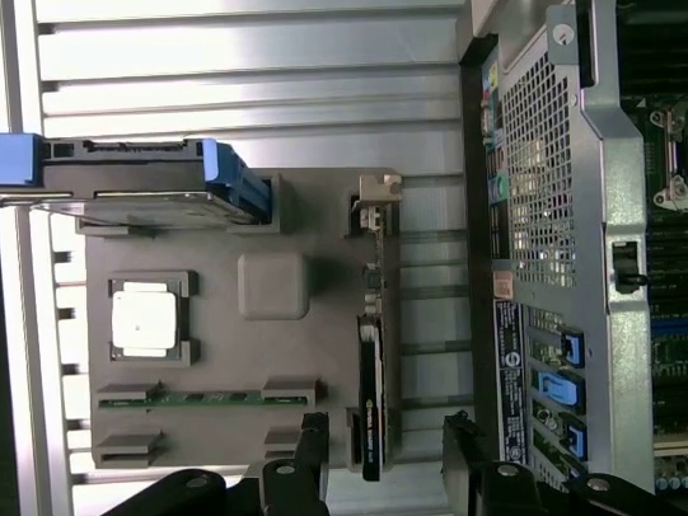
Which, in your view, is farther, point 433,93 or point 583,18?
point 433,93

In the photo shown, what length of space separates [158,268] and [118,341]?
55 mm

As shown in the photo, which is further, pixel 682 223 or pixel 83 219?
pixel 682 223

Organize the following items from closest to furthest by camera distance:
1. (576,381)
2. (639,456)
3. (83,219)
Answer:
(639,456)
(576,381)
(83,219)

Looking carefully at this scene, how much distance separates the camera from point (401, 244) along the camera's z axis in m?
0.36

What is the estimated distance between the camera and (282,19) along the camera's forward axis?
0.36m

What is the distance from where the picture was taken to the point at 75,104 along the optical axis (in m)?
0.36

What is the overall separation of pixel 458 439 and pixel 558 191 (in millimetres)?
146

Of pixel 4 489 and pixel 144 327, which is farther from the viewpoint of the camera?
pixel 4 489

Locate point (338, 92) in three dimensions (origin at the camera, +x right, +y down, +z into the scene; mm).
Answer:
(-3, -118, 360)

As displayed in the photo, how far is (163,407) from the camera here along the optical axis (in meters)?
0.32

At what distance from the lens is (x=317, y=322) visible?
1.159 ft

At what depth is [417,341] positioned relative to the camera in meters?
0.36

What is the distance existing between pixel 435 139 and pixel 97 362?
0.28 m

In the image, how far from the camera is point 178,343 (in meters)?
0.34

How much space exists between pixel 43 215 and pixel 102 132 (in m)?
0.07

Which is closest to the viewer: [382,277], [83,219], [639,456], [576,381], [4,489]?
[639,456]

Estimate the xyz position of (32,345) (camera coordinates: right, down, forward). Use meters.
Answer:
(-0.223, 0.063, 0.363)

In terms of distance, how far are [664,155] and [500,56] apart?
0.14 m

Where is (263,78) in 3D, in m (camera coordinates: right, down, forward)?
(-0.057, -0.128, 0.362)

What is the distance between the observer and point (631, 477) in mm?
185

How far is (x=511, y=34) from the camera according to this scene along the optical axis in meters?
0.28

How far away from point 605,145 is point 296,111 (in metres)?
0.23
